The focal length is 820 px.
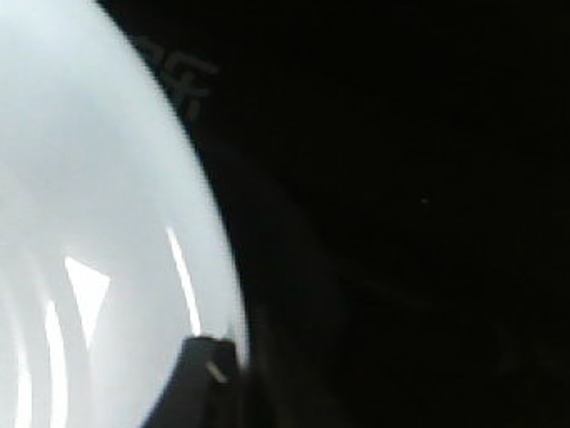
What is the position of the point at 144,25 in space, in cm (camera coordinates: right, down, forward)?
(-3.5, -4.7, 20.2)

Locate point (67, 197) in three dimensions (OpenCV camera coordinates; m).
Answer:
(-0.038, -0.003, 0.140)

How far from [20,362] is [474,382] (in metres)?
0.093

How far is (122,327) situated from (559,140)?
0.104 m

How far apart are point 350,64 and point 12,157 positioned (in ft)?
0.276

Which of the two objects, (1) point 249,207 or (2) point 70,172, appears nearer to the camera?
(2) point 70,172

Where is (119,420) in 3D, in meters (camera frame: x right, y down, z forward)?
(-0.027, 0.034, 0.136)

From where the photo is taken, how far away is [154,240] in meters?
0.133

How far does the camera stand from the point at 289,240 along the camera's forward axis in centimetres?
18.9

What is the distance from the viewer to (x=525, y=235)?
180 mm

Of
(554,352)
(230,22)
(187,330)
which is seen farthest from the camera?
(230,22)

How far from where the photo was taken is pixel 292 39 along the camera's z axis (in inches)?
7.65

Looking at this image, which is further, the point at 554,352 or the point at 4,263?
the point at 554,352

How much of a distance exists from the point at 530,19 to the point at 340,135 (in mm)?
49

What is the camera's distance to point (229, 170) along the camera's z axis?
7.60 inches

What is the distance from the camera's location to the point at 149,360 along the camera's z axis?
133mm

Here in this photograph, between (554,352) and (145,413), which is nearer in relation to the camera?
(145,413)

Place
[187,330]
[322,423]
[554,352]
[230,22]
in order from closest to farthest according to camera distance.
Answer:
[322,423] < [187,330] < [554,352] < [230,22]

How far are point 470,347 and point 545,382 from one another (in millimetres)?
16

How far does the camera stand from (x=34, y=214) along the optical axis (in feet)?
0.464

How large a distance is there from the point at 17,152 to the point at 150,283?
0.035 meters

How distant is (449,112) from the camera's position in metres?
0.187

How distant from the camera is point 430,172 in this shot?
185 mm
